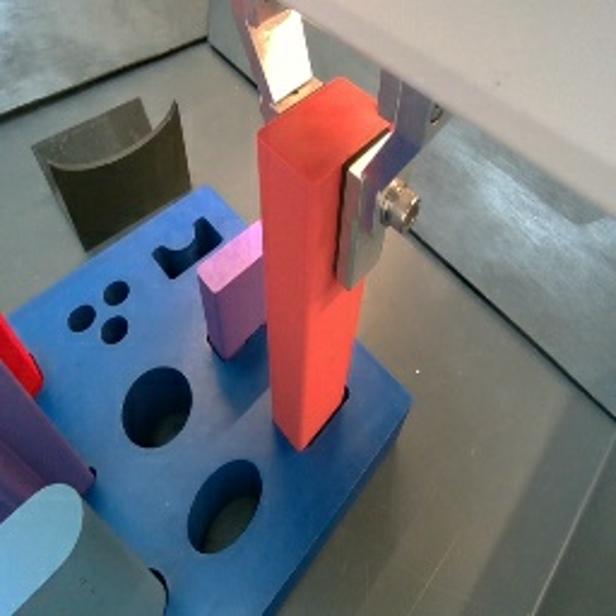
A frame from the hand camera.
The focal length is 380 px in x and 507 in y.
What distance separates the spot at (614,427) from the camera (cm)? 29.7 cm.
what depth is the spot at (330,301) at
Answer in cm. 15.5 cm.
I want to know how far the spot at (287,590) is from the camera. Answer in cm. 21.3 cm.
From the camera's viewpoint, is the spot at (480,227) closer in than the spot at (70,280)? No.
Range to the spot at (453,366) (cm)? 31.8 cm.
